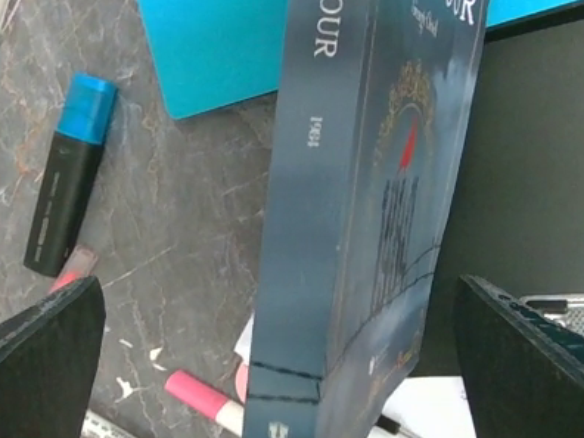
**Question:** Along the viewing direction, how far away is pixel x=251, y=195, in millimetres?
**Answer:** 304

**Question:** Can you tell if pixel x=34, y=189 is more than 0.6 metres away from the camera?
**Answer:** No

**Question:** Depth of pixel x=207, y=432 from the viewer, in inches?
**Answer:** 12.0

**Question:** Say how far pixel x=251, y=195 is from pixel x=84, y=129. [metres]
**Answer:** 0.092

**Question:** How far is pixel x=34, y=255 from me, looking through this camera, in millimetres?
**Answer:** 329

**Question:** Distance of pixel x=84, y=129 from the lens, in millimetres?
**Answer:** 317

